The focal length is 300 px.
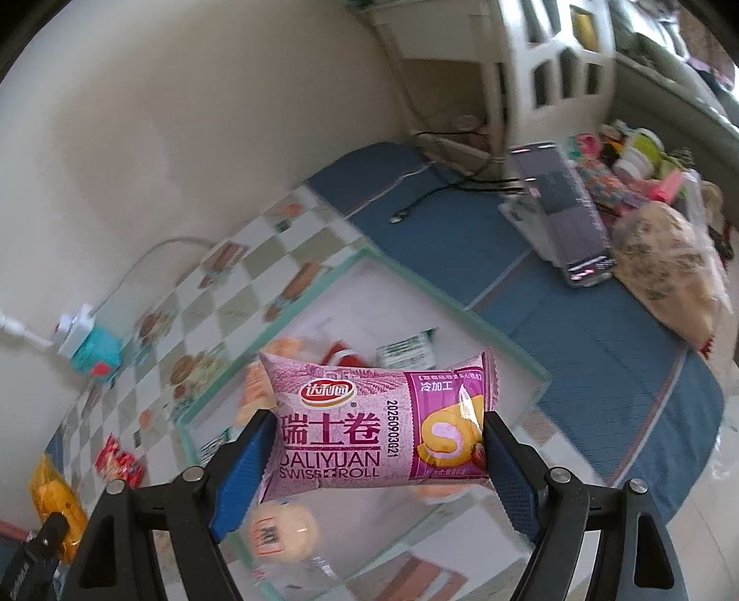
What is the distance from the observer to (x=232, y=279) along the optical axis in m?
0.407

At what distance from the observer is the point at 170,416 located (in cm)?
30.3

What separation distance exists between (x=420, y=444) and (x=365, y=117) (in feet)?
1.852

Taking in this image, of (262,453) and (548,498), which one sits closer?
(548,498)

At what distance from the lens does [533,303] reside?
0.261 metres

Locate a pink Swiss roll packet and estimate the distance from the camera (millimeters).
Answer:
[373,426], 88 millimeters

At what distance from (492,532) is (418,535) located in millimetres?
58

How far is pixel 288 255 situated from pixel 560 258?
328mm

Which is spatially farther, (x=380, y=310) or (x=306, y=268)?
(x=306, y=268)

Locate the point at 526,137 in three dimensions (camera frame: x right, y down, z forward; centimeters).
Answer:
(18.7, -20.4, 29.0)

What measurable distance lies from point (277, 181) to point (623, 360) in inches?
21.86

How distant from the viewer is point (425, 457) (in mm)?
87

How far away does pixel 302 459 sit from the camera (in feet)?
0.277

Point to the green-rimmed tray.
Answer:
[503, 365]

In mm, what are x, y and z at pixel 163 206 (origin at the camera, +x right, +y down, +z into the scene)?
(-332, -161, 385)

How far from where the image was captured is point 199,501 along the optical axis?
0.177 ft

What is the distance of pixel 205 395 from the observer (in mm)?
273

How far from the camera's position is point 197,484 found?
0.058 meters

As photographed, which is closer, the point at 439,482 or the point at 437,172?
the point at 439,482
